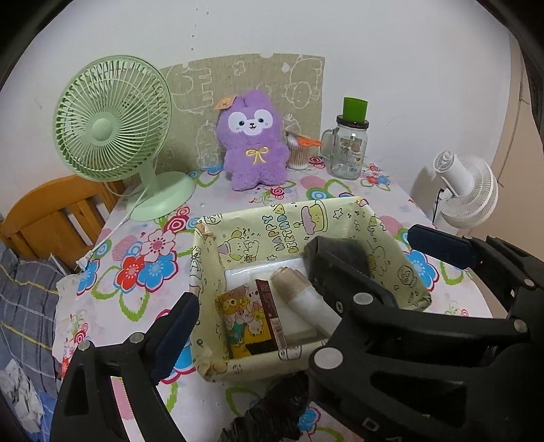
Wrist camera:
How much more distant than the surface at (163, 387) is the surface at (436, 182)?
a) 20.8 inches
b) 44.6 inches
a
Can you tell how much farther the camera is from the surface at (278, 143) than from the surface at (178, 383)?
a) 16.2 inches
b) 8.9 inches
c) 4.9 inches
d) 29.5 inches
b
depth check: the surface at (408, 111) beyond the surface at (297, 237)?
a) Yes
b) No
a
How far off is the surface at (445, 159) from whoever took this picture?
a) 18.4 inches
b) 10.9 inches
a
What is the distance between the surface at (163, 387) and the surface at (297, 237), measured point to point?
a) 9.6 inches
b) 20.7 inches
a
